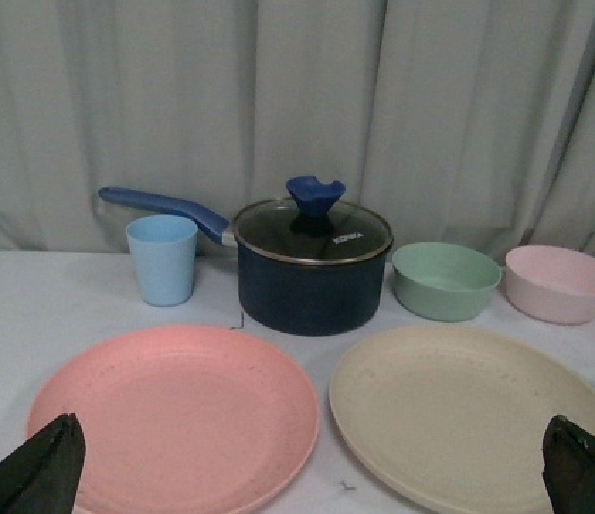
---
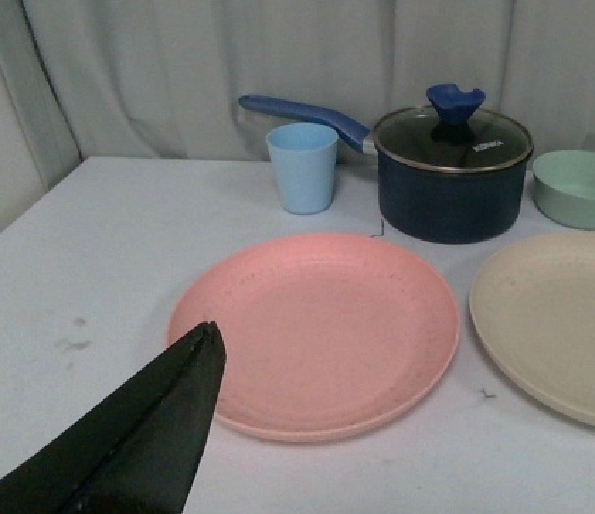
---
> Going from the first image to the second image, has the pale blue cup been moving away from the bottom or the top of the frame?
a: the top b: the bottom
b
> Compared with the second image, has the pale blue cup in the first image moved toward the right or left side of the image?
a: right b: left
b
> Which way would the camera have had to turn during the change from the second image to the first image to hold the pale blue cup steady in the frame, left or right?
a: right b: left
b
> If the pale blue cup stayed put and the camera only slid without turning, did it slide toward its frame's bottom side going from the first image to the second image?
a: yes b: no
a
